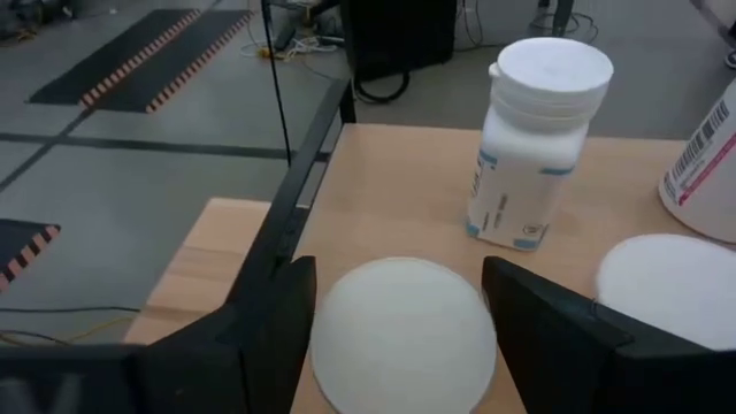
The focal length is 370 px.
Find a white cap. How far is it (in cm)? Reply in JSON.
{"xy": [405, 332], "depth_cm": 8.6}
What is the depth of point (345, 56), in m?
2.391
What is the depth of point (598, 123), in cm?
175.1
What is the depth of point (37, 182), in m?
1.849
